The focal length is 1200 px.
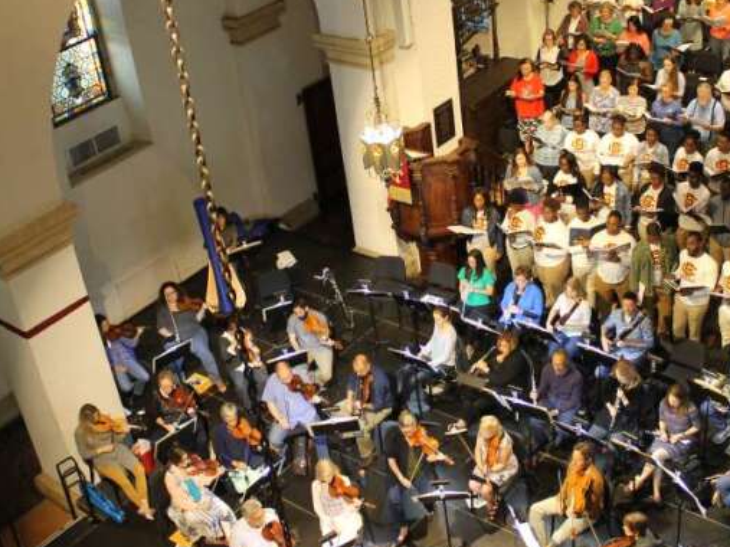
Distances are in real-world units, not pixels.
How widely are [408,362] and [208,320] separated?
9.79ft

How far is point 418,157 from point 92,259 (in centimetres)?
399

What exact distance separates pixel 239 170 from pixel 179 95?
1479 mm

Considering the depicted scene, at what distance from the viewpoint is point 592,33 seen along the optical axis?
16321mm

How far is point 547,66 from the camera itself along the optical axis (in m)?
15.6

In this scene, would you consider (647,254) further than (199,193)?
No

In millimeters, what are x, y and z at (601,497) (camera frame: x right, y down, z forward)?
(1912, 1812, 9723)

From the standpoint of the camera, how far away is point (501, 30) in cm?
1811

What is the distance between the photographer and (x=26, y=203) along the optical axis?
408 inches

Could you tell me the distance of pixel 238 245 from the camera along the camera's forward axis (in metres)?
14.4

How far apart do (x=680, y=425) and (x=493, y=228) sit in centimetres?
396

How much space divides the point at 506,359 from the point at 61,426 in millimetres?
4213

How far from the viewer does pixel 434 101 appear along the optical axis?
14.5 metres

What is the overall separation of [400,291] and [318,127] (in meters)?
4.31

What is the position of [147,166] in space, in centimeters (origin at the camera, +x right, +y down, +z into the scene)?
(-257, -127, 1432)

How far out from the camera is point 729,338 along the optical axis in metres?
12.0

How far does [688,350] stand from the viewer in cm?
1090

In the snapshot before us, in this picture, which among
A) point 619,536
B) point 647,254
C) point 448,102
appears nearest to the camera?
point 619,536

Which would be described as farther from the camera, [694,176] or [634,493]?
[694,176]

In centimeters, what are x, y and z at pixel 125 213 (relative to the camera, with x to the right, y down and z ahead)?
(-282, -71, 1428)

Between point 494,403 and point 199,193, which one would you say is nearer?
point 494,403

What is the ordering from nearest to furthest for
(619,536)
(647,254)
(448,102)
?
(619,536), (647,254), (448,102)

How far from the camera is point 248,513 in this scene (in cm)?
969
